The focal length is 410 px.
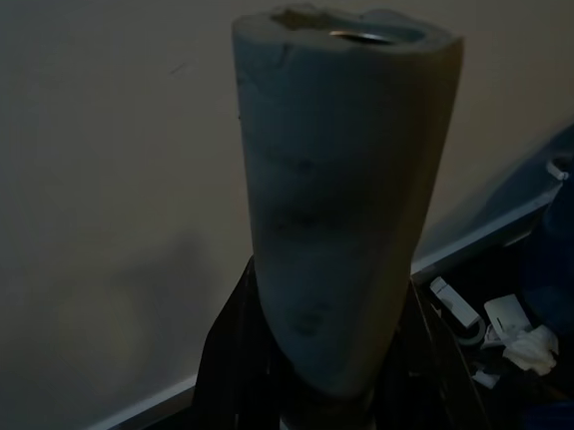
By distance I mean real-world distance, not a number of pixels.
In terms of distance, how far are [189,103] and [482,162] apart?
0.363 meters

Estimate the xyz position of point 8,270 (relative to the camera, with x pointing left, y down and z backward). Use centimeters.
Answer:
(23.0, 4.6, -34.1)

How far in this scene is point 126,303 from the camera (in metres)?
0.435

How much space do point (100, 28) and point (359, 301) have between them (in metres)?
0.229

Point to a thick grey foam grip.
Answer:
(339, 188)

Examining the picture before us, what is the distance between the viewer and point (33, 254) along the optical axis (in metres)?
0.337

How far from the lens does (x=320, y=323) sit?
0.199 feet

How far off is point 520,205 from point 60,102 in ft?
2.105

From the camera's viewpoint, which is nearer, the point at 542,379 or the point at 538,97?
the point at 538,97

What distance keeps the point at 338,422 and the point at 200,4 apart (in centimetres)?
23.0

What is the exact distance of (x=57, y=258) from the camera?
349 millimetres

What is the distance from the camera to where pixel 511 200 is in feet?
1.985

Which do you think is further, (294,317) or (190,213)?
(190,213)

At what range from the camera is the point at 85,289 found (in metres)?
0.394

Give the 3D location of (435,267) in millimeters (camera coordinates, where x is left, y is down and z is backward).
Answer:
(-252, 90, -687)

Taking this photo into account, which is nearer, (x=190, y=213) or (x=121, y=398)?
(x=190, y=213)

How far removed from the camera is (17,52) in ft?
0.714

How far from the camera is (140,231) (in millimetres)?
359
